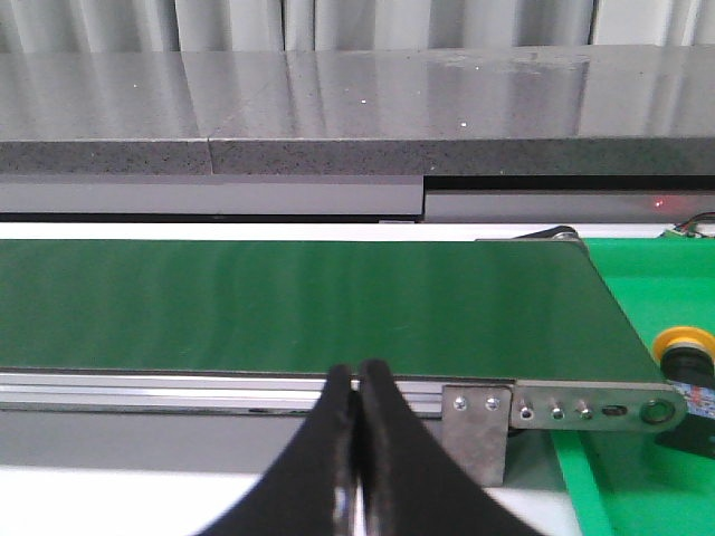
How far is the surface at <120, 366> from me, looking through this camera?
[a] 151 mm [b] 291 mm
b
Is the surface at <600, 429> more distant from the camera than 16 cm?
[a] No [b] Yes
b
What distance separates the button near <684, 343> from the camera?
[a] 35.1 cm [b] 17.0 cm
a
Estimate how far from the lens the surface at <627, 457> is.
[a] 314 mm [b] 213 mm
a
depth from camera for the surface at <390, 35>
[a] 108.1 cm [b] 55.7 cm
a
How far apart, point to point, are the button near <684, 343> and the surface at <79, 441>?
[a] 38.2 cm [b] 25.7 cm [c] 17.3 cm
a
